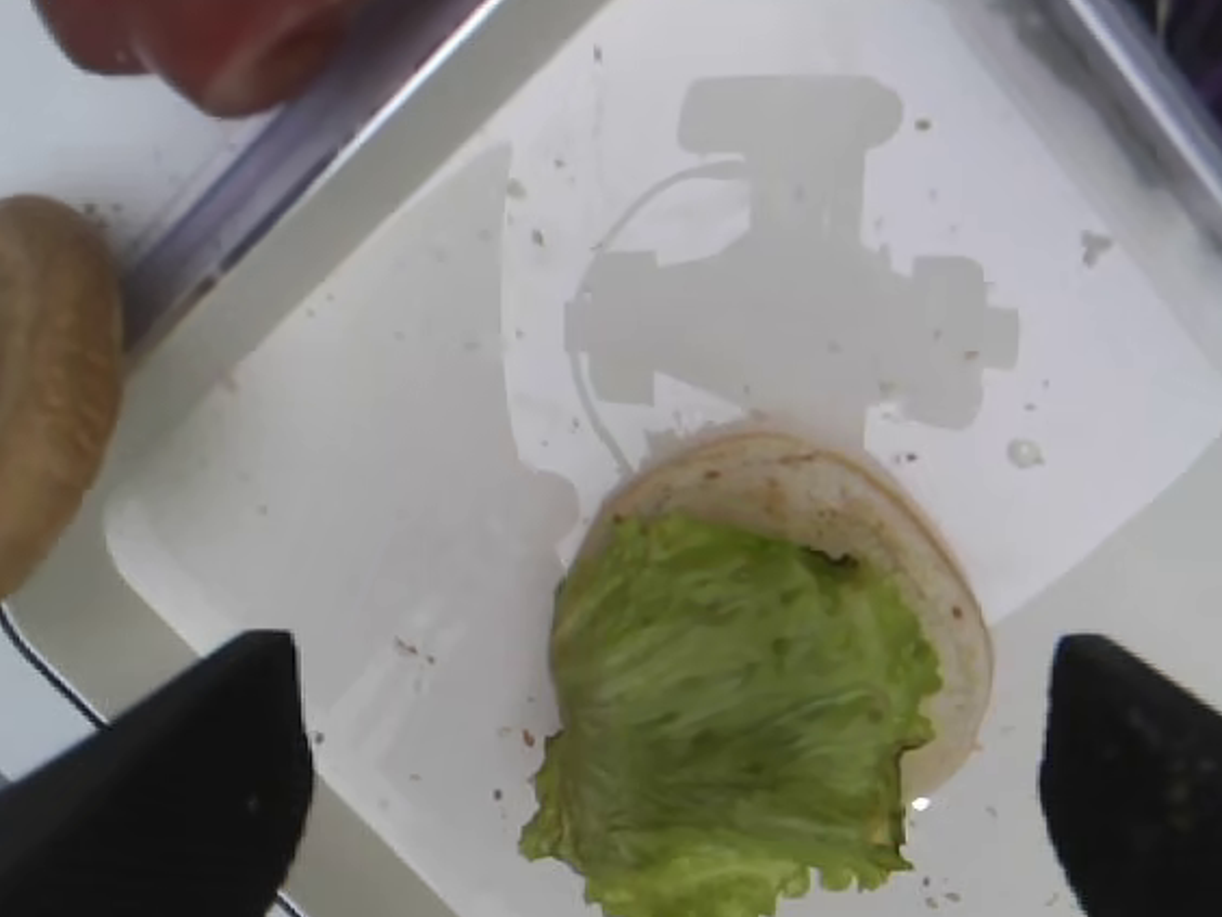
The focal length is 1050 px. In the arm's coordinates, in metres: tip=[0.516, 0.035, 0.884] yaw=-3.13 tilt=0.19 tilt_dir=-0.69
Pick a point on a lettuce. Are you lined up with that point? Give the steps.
Lettuce: pixel (746, 677)
Spot straight below the gripper: (742, 469)
Offset right in the picture ≈ 0.004 m
Offset up in the picture ≈ -0.031 m
Picture right, in the arm's axes = (cos(yaw), sin(yaw)) = (cos(-3.13), sin(-3.13)) = (-1.000, -0.012)
Picture up, in the arm's axes = (-sin(yaw), cos(yaw)) = (0.012, -1.000)
Move = offset right * picture right + offset up * picture up = 0.004 * (-1.000, -0.012) + (-0.031) * (0.012, -1.000) = (-0.004, 0.031) m
New position = tip + move = (0.516, 0.035) + (-0.004, 0.031) = (0.512, 0.066) m
Length of the move = sqrt((-0.004)^2 + 0.031^2) = 0.031 m
Lined up (within 0.02 m)? 0.031 >= 0.02, so no
